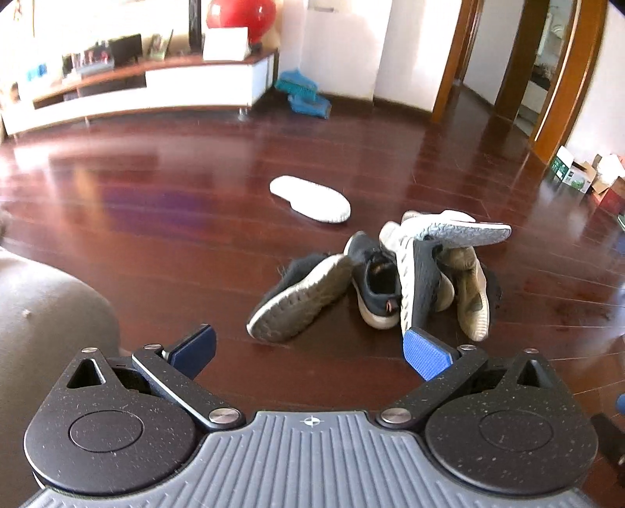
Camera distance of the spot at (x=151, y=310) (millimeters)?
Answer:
580
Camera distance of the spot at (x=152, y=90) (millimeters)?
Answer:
1089
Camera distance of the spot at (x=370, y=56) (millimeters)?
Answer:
1276
